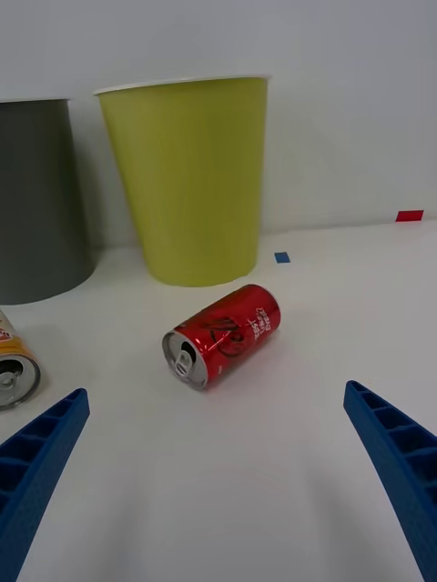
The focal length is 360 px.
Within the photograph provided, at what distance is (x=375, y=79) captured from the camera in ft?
1.640

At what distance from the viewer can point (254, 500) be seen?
8.34 inches

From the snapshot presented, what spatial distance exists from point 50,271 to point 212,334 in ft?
0.919

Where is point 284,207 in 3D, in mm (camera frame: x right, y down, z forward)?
(110, -138, 587)

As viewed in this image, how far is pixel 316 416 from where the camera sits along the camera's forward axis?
264mm

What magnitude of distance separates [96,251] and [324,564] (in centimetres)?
54.1

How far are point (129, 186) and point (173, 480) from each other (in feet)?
1.080

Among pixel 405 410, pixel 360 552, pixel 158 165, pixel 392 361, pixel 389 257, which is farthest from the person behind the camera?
pixel 389 257

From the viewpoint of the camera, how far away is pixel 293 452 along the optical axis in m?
0.239

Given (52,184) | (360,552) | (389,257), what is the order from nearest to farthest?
(360,552) < (52,184) < (389,257)

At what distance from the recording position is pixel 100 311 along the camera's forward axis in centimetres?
42.7

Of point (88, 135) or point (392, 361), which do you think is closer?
point (392, 361)

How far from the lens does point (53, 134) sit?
413 mm

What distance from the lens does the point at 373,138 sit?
540mm

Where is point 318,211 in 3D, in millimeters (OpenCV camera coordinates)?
(168, -134, 593)

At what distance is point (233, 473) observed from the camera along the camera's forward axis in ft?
0.751

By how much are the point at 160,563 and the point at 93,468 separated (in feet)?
0.260

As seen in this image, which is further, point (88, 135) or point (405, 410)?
point (88, 135)

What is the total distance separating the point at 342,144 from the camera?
54.1 centimetres

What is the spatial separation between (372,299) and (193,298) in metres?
0.207

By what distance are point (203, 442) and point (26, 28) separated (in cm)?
52.9

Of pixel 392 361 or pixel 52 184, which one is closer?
pixel 392 361

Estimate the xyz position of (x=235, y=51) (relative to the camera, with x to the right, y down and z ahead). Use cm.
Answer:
(2.4, -32.1, 47.2)
